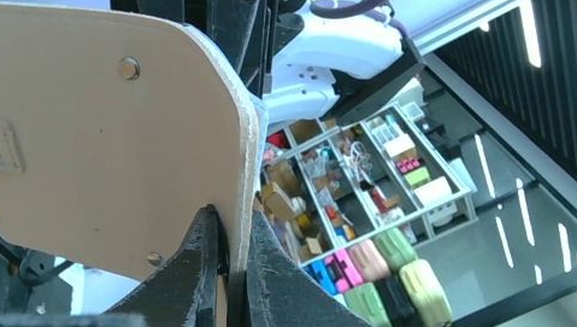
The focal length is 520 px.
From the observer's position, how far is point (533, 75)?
14.555ft

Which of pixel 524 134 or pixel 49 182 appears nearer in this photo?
pixel 49 182

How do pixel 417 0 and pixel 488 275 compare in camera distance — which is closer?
pixel 417 0

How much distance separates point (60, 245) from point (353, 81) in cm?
39.9

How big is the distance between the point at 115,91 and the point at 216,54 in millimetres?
39

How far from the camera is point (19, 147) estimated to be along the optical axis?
0.173m

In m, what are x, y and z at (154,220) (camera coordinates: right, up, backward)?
(-0.045, -0.019, -0.170)

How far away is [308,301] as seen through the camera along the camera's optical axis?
0.085m

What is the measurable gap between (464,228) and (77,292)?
455.5 centimetres

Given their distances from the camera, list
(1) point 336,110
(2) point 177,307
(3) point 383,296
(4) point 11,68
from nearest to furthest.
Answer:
(2) point 177,307
(4) point 11,68
(1) point 336,110
(3) point 383,296

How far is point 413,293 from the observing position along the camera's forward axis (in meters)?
4.059

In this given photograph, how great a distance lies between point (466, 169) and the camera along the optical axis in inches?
192.11

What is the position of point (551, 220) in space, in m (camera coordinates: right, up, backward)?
(2.193, -0.475, -4.596)

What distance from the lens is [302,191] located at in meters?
4.972

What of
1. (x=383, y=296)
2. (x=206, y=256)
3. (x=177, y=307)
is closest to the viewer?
(x=177, y=307)

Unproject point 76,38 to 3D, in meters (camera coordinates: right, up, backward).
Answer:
(-0.061, 0.036, -0.144)

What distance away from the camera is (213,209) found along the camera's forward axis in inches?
5.38

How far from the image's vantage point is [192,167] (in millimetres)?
147

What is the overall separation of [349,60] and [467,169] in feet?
15.280

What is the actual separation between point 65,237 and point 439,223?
4646mm

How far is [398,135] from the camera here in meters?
5.083

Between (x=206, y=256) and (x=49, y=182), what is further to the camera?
(x=49, y=182)

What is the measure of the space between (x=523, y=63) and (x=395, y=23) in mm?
4407
